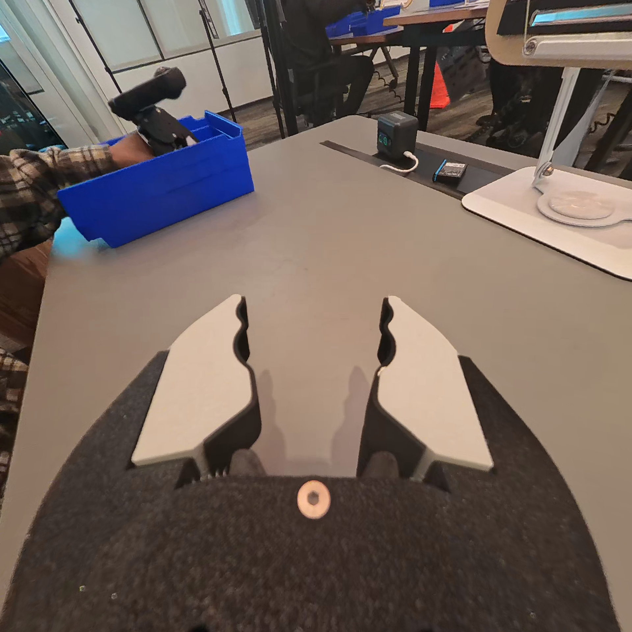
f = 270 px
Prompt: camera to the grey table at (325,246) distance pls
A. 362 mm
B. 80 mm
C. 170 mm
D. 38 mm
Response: A

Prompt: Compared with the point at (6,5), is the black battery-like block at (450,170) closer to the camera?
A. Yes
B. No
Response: A

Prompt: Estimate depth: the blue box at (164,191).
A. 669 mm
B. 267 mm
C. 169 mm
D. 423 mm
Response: D

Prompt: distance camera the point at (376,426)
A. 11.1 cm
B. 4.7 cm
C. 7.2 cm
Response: C

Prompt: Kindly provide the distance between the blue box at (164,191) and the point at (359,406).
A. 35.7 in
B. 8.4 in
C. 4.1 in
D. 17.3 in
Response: D

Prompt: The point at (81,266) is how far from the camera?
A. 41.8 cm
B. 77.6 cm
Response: A

